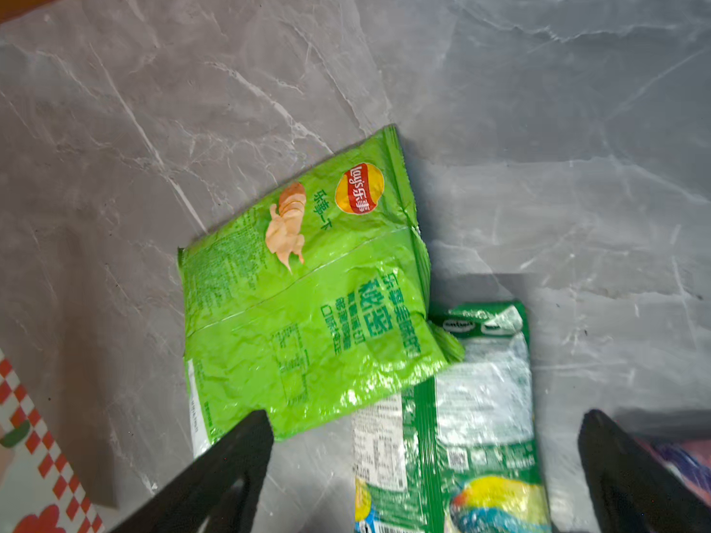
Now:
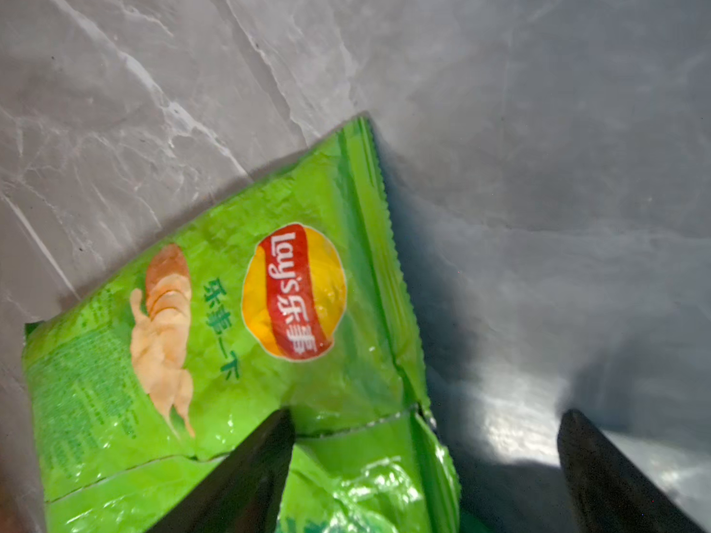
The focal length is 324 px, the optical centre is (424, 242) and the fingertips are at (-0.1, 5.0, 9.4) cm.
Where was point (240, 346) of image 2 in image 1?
[332, 215]
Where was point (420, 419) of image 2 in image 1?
[413, 229]
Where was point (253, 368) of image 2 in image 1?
[339, 221]
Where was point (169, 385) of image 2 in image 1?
[289, 244]
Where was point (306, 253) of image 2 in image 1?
[366, 172]
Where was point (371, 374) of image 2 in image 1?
[393, 214]
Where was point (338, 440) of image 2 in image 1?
[378, 239]
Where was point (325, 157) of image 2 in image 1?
[376, 138]
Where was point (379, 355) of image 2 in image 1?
[397, 208]
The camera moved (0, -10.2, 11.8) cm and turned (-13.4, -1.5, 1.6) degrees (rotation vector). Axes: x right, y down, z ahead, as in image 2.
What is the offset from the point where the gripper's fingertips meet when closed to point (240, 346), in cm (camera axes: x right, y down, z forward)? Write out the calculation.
Match in image 1: (332, 215)
Lens distortion: small
With the camera's turn undone = (332, 215) rotated by (13.4, 1.5, -1.6) degrees = (335, 139)
Disparity in y = 139 - 346 = -207 px
Pixels from centre = 139 - 242 = -103 px
Depth = (focal length * move down - pixels from centre * move ahead) / disparity = (324 * (-10.2) - (-103) * 11.8) / (-207) = (-3304.8 - (-1215.4)) / (-207) = -2089.4 / (-207) = 10.1 cm
Right of the camera ≈ -5.8 cm
Down from the camera ≈ 3.0 cm
Offset = (right, down, depth) - fingertips = (-5.8, 3.0, 10.1) - (-0.1, 5.0, 9.4) = (-5.7, -2.0, 0.7) cm
Would the fingertips close on that exact spot? no
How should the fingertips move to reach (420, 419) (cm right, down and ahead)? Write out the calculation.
Match in image 1: (413, 229)
Lens distortion: small
With the camera's turn undone = (413, 229) rotated by (13.4, 1.5, -1.6) degrees = (420, 151)
Disparity in y = 151 - 419 = -268 px
Pixels from centre = 151 - 242 = -91 px
Depth = (focal length * move down - pixels from centre * move ahead) / disparity = (324 * (-10.2) - (-91) * 11.8) / (-268) = (-3304.8 - (-1073.8)) / (-268) = -2231 / (-268) = 8.3 cm
Right of the camera ≈ -0.1 cm
Down from the camera ≈ 4.3 cm
Offset = (right, down, depth) - fingertips = (-0.1, 4.3, 8.3) - (-0.1, 5.0, 9.4) = (0.0, -0.7, -1.1) cm
Would the fingertips close on that exact spot? maybe
